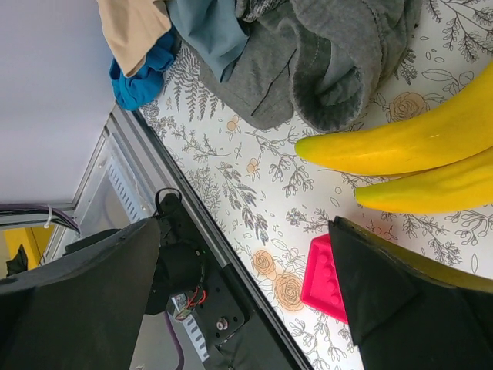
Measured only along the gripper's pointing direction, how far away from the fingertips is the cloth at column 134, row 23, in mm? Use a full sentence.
Along where the gripper points, the separation between its tips and the cloth at column 134, row 23 is 269 millimeters.
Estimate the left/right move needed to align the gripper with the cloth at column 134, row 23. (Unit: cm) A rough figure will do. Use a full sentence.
Taken left-right from the claw, the cloth at column 134, row 23 is located 12 centimeters left.
